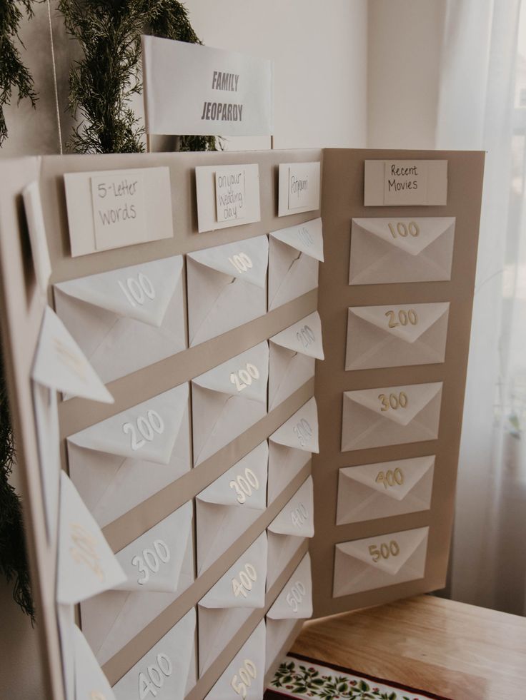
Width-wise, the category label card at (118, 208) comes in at 13 centimetres.
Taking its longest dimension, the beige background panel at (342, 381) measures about 85 centimetres.
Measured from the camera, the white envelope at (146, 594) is 140 centimetres away.
